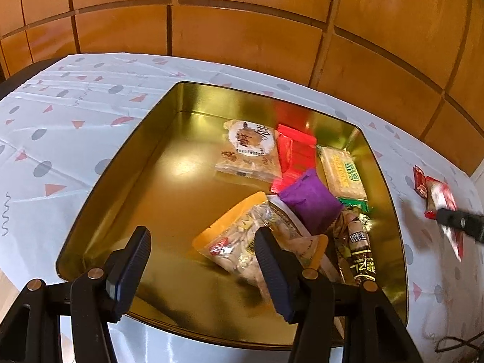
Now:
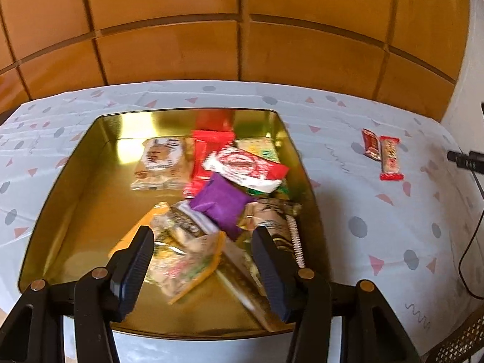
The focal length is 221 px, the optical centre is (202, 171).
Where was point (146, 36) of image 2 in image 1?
[226, 17]
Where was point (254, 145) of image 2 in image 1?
[337, 156]
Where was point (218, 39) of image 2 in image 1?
[299, 41]
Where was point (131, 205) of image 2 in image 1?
[210, 188]
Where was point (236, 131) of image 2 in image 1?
[316, 136]
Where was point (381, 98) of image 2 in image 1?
[427, 140]
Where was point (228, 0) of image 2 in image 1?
[318, 7]
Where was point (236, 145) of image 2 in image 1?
[321, 151]
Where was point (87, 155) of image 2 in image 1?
[160, 120]
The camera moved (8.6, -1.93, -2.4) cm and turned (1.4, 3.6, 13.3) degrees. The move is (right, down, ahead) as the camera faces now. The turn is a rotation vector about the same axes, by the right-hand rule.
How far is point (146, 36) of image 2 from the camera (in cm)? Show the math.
Same point in image 1: (226, 17)
Lens distortion: too large to triangulate
Depth ≈ 45.7 cm
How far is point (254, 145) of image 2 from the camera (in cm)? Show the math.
Same point in image 1: (337, 156)
Lens distortion: too large to triangulate
Depth ≈ 29.7 cm
